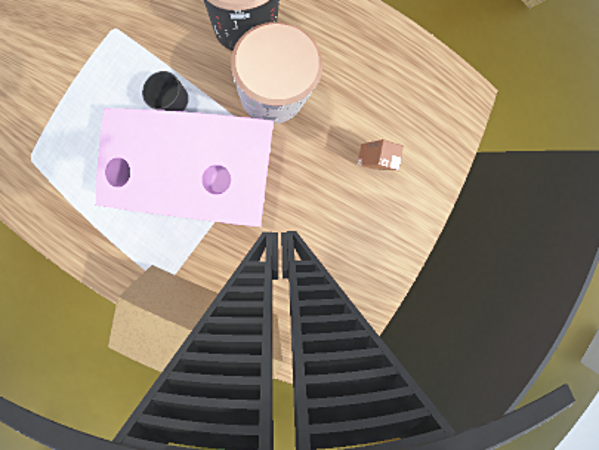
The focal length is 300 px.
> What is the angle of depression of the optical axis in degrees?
77°
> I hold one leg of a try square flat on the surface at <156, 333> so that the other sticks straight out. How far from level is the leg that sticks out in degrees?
90°
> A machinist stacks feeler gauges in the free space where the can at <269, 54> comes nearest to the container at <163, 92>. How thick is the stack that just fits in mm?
57 mm
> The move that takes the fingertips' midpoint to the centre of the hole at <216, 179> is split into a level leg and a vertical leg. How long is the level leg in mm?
50 mm
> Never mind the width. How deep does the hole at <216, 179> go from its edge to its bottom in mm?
23 mm
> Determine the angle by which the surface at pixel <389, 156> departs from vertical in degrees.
89°
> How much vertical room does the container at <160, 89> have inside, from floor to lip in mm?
41 mm
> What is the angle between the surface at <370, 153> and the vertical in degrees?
0°
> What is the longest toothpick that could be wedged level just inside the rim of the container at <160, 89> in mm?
38 mm
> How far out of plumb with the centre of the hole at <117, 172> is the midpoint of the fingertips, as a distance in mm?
153 mm
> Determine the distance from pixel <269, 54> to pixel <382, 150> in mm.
138 mm
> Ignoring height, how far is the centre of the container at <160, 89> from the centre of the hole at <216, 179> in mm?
110 mm
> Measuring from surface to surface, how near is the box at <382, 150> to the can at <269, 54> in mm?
82 mm
